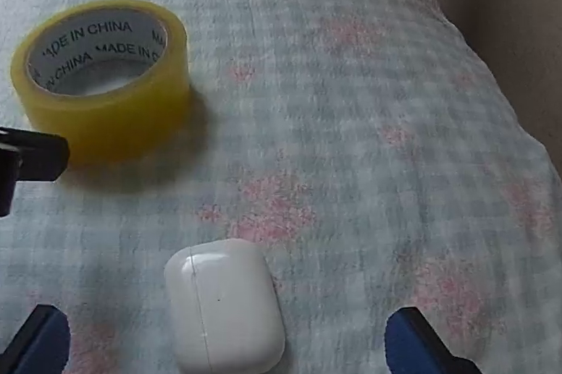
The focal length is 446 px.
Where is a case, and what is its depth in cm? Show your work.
Location: (224, 311)
Opposite edges: (171, 322), (278, 301)
Apparent size = √((278 - 171)² + (322 - 301)²) = 109 px
Physical size ≈ 4.3 cm
Depth = focal length · physical size / apparent size = 446 · 4.3 / 109 = 17.6 cm
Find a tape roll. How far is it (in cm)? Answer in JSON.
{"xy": [108, 119], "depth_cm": 20.1}
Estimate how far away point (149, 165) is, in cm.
22.2
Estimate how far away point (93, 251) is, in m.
0.197
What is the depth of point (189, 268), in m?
0.180
